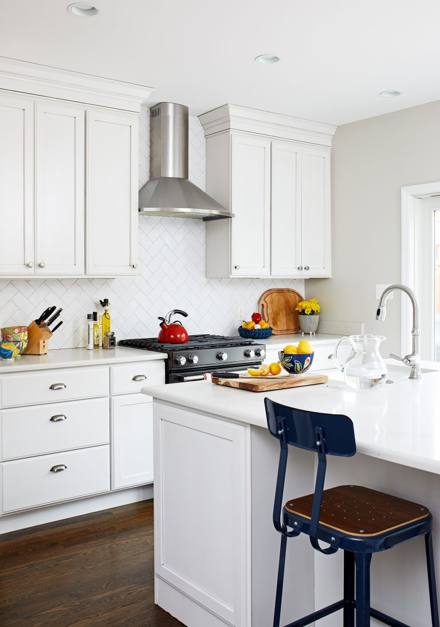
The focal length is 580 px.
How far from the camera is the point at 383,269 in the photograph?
4.57 m

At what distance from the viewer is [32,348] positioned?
141 inches

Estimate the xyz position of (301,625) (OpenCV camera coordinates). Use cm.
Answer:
(26, 98, 183)

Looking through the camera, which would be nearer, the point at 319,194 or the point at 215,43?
the point at 215,43

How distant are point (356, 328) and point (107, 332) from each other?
6.65 ft

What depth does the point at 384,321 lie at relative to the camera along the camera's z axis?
4.59 metres

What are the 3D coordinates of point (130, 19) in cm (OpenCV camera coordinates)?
(-43, -143, 285)

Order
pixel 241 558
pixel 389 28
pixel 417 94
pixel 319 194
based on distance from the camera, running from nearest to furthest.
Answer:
pixel 241 558, pixel 389 28, pixel 417 94, pixel 319 194

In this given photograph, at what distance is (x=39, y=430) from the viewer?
10.5 feet

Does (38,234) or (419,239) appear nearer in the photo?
(38,234)

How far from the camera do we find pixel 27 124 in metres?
3.42

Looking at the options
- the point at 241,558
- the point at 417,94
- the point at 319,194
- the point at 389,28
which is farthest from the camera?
the point at 319,194

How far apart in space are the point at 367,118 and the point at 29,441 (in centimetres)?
342

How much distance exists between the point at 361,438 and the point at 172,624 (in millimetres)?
1254

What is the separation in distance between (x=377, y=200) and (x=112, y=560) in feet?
10.7

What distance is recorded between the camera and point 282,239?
4.61 metres

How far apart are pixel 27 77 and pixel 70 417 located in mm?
1982

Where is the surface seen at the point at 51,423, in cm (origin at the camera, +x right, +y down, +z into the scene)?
(-94, 61, 324)

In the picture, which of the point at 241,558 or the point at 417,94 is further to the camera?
the point at 417,94

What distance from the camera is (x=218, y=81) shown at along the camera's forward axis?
3.73m

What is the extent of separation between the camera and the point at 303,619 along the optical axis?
1.82 meters

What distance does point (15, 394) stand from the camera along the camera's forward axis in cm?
312

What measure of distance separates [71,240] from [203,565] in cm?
219
